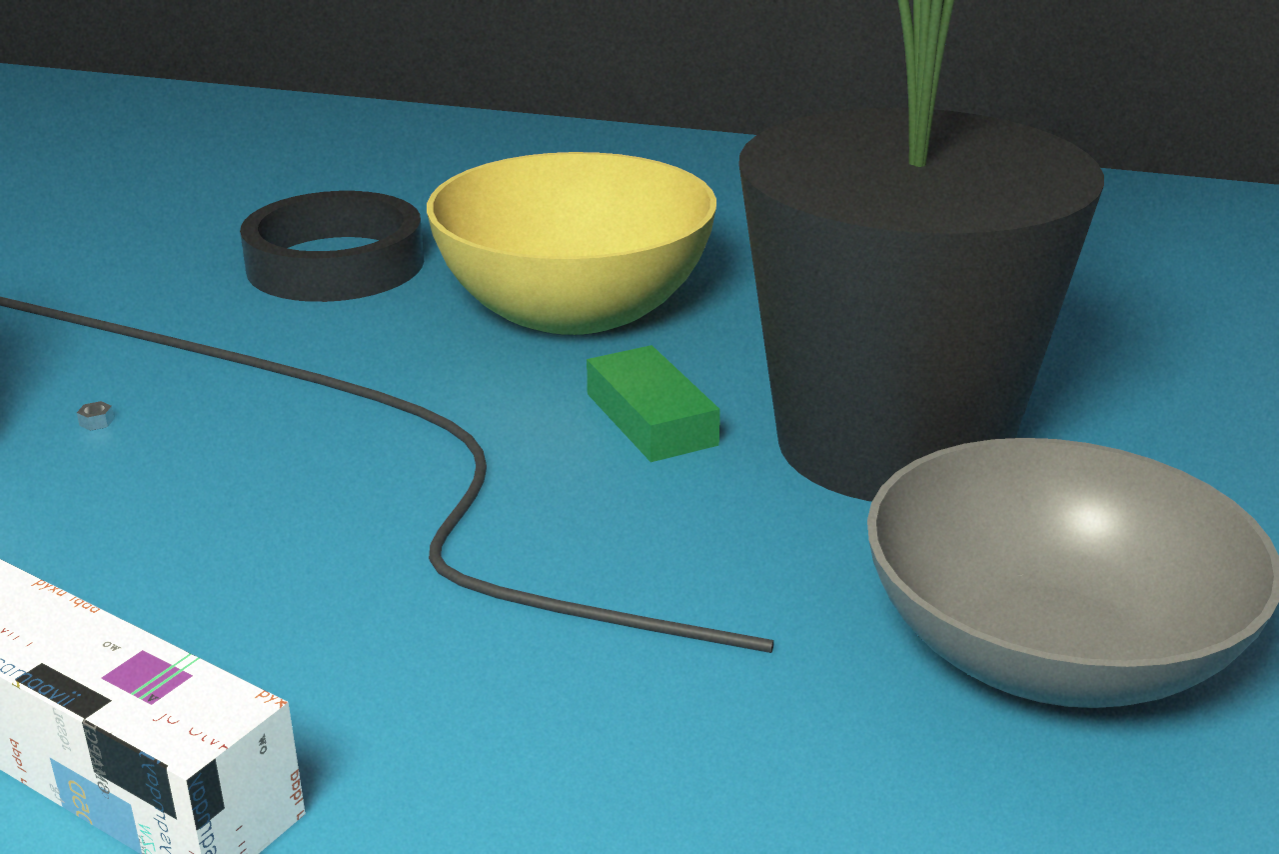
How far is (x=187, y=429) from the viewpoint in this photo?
2.149 ft

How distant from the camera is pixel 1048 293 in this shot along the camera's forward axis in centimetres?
55.8

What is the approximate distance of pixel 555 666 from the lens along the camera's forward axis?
1.686ft

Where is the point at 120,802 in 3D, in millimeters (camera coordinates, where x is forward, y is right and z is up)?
(431, -149, -108)

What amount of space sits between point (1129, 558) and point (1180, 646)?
1.82 inches

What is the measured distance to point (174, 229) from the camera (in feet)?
2.794

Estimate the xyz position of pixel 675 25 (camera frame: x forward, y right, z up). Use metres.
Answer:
(0.971, 0.024, 0.259)

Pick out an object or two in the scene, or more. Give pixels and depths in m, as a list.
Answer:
- bowl [1071, 569]: 0.553 m
- block [652, 403]: 0.637 m

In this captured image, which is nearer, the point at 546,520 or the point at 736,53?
the point at 546,520

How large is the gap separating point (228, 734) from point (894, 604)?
0.215 metres

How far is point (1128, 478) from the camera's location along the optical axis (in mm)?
552

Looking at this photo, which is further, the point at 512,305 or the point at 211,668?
the point at 512,305

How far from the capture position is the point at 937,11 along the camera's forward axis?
0.545 m

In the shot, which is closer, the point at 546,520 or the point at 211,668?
the point at 211,668

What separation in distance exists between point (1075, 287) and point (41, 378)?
1.682 feet

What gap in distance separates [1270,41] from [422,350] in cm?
52.8

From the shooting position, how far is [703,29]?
967mm

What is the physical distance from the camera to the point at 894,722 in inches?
19.24
